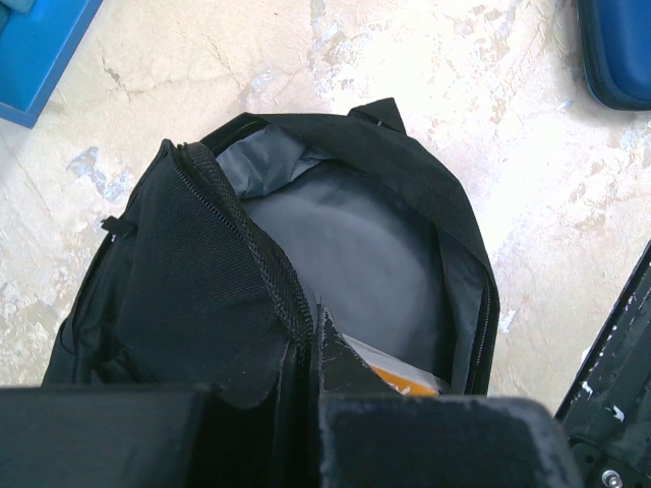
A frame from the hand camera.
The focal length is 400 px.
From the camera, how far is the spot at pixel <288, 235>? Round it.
31cm

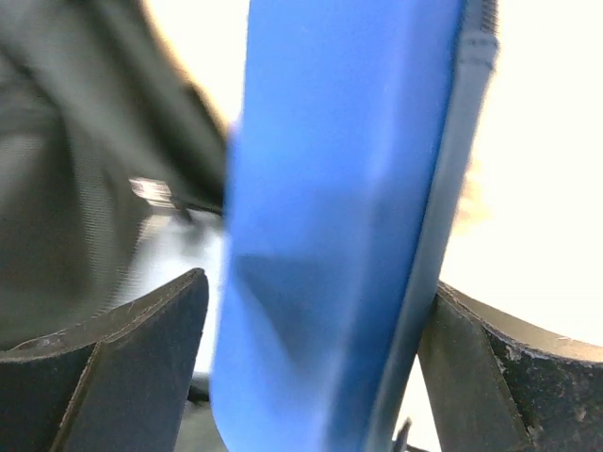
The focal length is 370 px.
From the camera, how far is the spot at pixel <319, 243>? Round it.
11cm

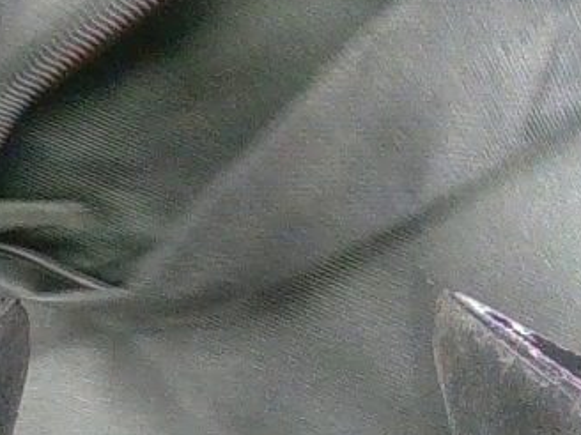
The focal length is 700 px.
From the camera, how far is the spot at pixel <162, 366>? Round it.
18cm

